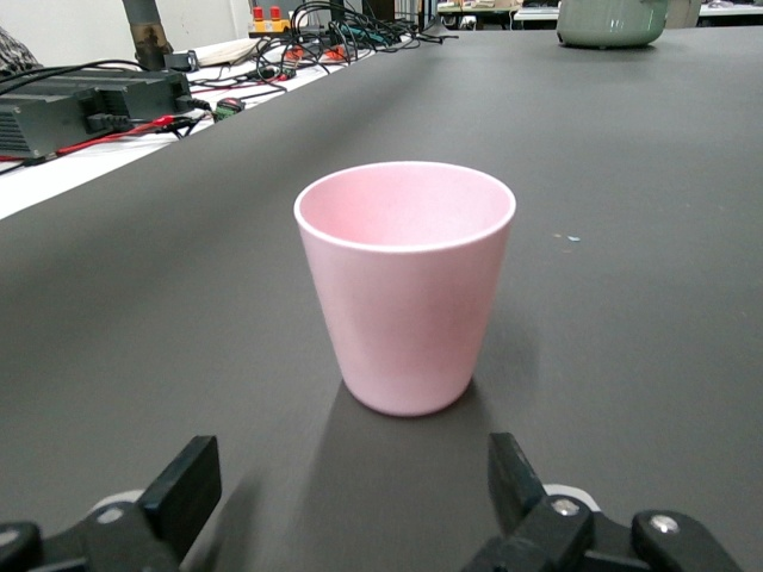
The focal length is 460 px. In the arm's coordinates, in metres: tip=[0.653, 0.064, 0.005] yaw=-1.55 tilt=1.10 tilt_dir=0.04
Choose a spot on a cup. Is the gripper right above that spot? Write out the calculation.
Cup: at (405, 287)
Going straight down, the gripper lands at: (356, 466)
Gap right in the picture ≈ 0.020 m
Gap up in the picture ≈ 0.013 m
Picture right, in the arm's axes = (cos(yaw), sin(yaw)) = (cos(-1.55), sin(-1.55)) = (0.021, -1.000)
Picture up, in the arm's axes = (-sin(yaw), cos(yaw)) = (1.000, 0.021)
Move = gap right × picture right + gap up × picture up = 0.020 × (0.021, -1.000) + 0.013 × (1.000, 0.021) = (0.013, -0.020) m
New position = tip + move = (0.653, 0.064) + (0.013, -0.020) = (0.666, 0.044) m
Length of the move = √(0.013² + (-0.020)²) = 0.024 m
Lined up (within 0.02 m)? 0.024 ≥ 0.02, so no
